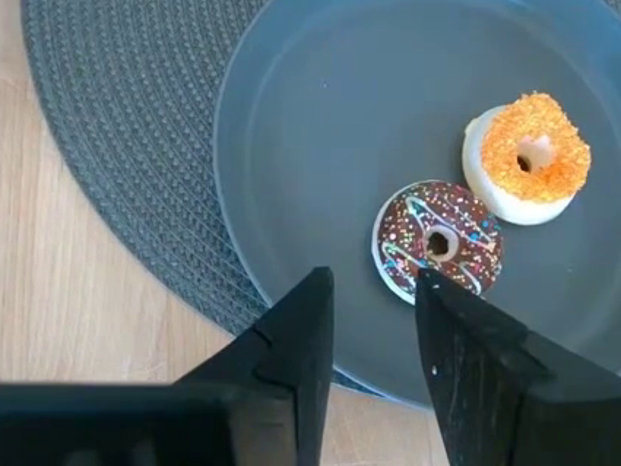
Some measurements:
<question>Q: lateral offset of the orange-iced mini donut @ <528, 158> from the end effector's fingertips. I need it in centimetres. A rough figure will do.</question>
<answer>right: 7 cm</answer>
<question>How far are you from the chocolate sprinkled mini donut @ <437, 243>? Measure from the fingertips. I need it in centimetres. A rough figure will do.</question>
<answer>8 cm</answer>
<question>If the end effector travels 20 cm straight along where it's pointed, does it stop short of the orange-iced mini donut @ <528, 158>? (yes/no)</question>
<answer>no</answer>
